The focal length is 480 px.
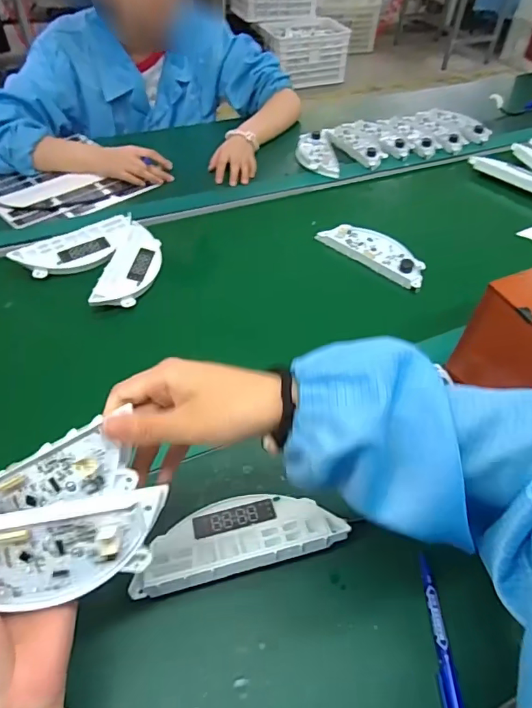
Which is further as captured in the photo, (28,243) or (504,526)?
(28,243)

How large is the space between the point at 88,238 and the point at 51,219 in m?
0.114

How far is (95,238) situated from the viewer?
0.719m

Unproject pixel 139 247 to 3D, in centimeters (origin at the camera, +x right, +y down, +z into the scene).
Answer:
(-18.8, -15.8, 70.7)

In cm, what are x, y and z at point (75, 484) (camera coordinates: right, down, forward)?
(-12.7, 8.7, 31.6)

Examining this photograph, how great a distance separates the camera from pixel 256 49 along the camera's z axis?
1.043 metres

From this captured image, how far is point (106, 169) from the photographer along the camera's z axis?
876 mm

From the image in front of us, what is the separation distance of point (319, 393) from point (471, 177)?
831mm

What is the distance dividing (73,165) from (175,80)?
33.2 cm

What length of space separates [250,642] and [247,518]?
9.7 centimetres

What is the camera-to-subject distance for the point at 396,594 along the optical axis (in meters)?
0.419

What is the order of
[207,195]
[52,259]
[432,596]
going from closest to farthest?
[432,596]
[52,259]
[207,195]

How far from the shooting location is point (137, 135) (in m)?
1.088

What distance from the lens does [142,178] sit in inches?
33.87

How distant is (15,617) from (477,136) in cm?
113.9

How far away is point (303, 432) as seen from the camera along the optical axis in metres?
0.292

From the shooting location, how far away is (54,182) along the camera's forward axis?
2.853 feet

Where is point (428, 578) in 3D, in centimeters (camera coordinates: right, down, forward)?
(14.4, 19.9, 42.1)

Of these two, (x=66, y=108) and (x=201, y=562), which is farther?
(x=66, y=108)

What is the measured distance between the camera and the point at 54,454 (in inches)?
12.33

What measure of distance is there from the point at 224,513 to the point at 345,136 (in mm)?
851

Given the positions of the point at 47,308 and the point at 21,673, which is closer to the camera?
the point at 21,673

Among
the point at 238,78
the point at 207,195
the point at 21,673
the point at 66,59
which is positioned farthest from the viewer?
the point at 238,78
